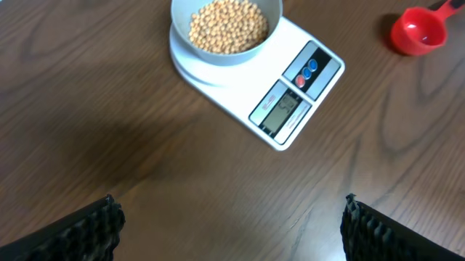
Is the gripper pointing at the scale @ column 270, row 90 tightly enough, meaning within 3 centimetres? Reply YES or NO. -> NO.
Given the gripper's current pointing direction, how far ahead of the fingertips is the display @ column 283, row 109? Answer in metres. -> 0.209 metres.
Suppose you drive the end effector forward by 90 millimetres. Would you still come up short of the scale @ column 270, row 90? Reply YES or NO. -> YES.
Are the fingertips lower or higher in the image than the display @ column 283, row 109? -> Lower.
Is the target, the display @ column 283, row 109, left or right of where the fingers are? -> Right.
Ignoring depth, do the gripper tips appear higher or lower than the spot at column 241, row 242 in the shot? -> Higher.
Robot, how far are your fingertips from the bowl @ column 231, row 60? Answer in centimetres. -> 19.8 centimetres.
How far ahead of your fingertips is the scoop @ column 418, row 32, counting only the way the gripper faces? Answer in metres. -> 0.294 metres.
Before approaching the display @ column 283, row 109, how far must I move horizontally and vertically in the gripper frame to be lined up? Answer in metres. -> Right 0.063 metres / down 0.034 metres.
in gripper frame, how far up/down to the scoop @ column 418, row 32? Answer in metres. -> Up 0.051 metres.
